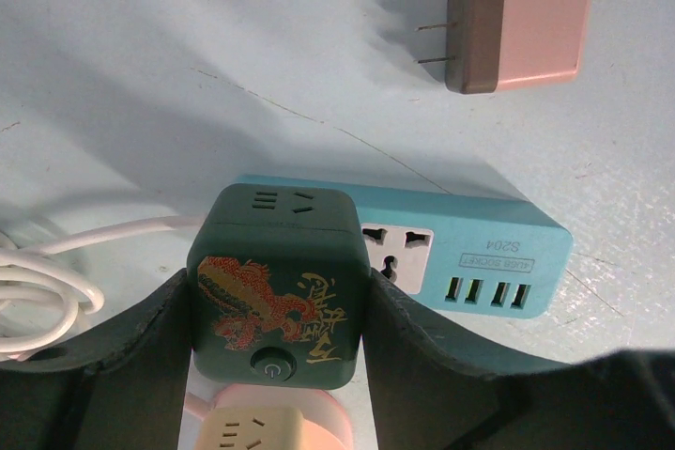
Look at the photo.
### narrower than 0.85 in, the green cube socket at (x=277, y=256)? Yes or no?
No

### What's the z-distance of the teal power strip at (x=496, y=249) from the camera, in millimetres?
179

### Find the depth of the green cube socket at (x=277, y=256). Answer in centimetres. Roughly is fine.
12

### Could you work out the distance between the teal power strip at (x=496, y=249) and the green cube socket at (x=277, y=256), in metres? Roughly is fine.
0.11

